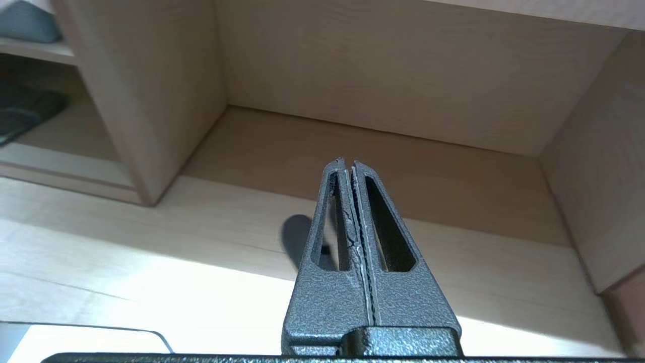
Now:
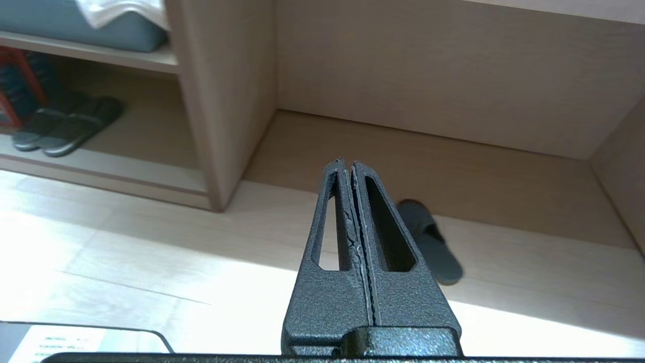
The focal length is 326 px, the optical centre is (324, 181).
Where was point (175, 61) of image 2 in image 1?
[71, 52]
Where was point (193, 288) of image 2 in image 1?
[110, 283]
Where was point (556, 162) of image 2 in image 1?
[507, 159]
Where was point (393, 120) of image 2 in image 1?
[343, 116]
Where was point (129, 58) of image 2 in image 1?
[27, 48]
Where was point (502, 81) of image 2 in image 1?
[446, 76]
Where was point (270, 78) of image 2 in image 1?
[215, 73]
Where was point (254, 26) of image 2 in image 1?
[184, 19]
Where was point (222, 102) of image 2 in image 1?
[141, 95]
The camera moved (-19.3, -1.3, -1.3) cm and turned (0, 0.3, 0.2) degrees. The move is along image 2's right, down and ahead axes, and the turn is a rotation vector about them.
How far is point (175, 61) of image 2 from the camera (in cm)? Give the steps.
Match in image 1: (71, 52)
Lens distortion: small
Without the rotation = (71, 52) rotated by (0, -0.3, -0.2) degrees = (68, 52)
Disparity in x = 68 - 175 = -107 px
Pixels from centre = 68 - 324 = -256 px
Depth = (focal length * move right - pixels from centre * move ahead) / disparity = (326 * (-19.3) - (-256) * (-1.3)) / (-107) = (-6291.8 - 332.8) / (-107) = -6624.6 / (-107) = 61.9 cm
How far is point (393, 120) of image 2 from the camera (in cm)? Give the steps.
Match in image 1: (343, 116)
Lens distortion: small
Without the rotation = (343, 116) rotated by (0, -0.3, -0.2) degrees = (341, 116)
Disparity in x = 341 - 393 = -52 px
Pixels from centre = 341 - 324 = 17 px
Depth = (focal length * move right - pixels from centre * move ahead) / disparity = (326 * (-19.3) - 17 * (-1.3)) / (-52) = (-6291.8 - (-22.1)) / (-52) = -6269.7 / (-52) = 120.6 cm
